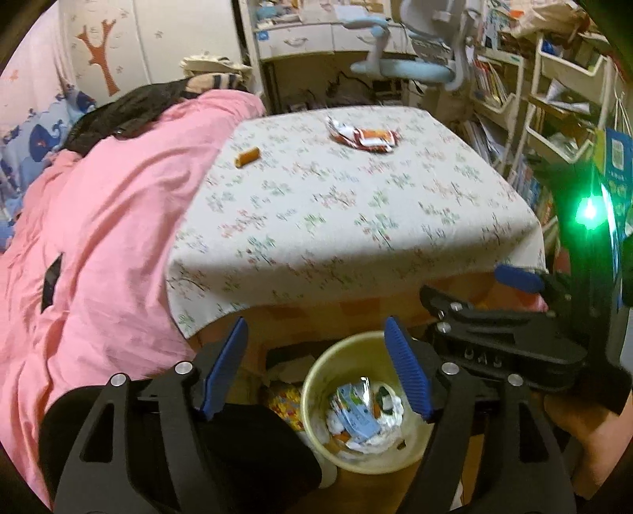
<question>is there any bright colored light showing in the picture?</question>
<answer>yes, there's a bright green light glowing on the device at the right.</answer>
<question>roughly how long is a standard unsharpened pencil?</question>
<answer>a standard unsharpened pencil is about 19 cm, or 7.5 inches, long.</answer>
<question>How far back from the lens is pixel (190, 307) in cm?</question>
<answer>25.9 centimetres</answer>
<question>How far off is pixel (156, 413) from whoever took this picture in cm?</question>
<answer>5.8 centimetres</answer>
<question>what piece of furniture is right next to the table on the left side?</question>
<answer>a bed with a pink cover is next to the table on the left.</answer>
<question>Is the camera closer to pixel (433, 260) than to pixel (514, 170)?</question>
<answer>Yes</answer>
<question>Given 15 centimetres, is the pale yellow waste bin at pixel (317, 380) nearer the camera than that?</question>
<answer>No</answer>
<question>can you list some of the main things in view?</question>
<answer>a bed, a table, a trash bin, a desk chair, shelves and a gripper</answer>
